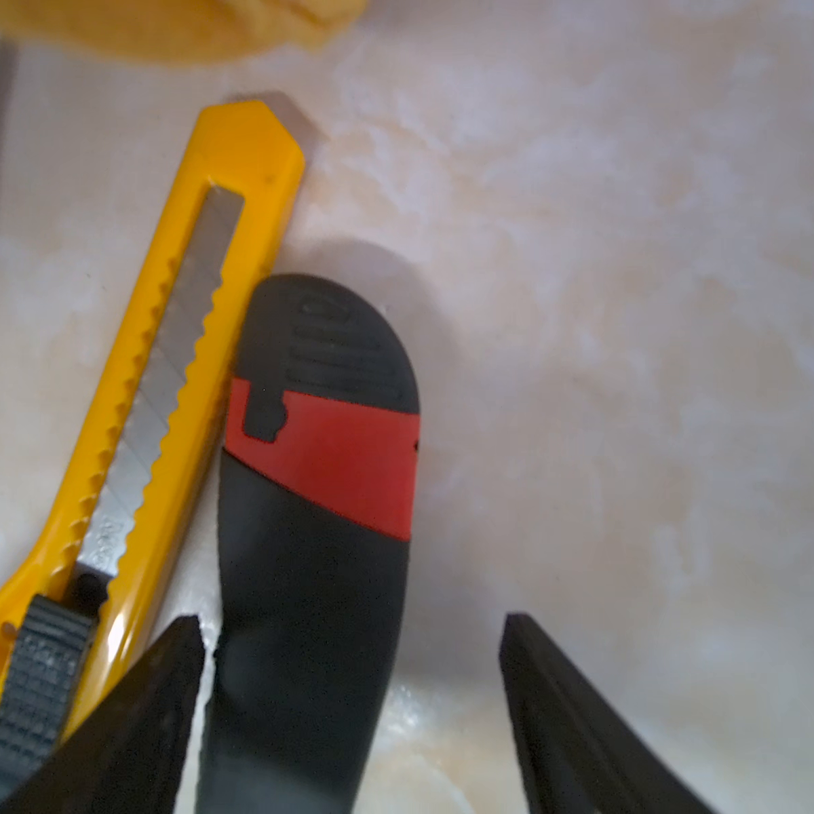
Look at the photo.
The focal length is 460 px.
Q1. Does this frame include the yellow knife? (yes/no)
A1. yes

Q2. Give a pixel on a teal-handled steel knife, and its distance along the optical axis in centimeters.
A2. no teal-handled steel knife in this image

Q3. Point to the black-and-red knife, then give the depth in centimeters.
A3. column 321, row 529, 8.7 cm

